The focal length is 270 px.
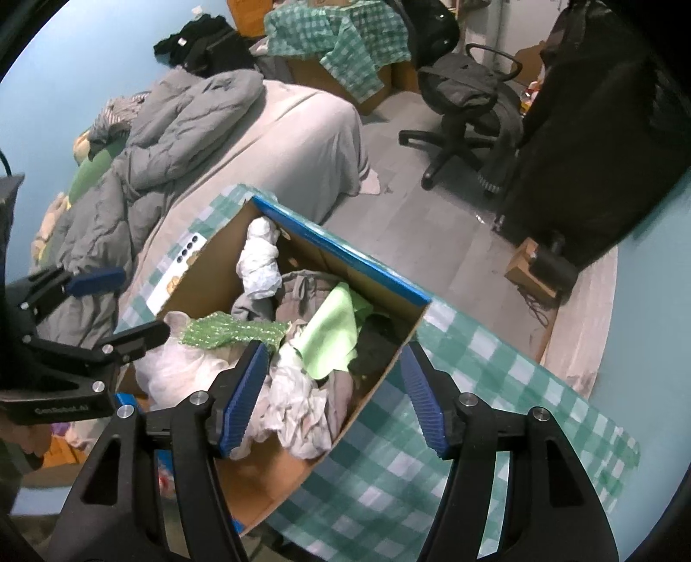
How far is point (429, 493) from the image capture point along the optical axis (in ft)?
0.77

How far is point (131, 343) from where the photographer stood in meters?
0.12

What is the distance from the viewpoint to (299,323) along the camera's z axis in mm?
267

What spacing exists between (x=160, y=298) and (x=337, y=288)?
31.3 centimetres

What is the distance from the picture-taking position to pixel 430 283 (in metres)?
1.04

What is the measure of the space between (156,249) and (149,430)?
0.90m

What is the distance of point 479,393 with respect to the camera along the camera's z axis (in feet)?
0.89

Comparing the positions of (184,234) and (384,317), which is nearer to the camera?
(384,317)

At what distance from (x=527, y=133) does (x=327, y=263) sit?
39.88 inches

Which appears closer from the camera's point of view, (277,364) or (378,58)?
(277,364)

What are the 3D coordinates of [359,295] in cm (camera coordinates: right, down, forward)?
(3.0, 1.8, 31.5)

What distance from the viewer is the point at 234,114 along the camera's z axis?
0.78 meters

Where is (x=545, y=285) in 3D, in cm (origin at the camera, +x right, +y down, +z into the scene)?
(87.0, 2.3, 84.8)

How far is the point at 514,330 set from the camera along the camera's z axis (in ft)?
2.99

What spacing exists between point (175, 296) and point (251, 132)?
850mm

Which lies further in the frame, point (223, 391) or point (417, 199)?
point (417, 199)

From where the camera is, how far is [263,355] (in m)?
0.11
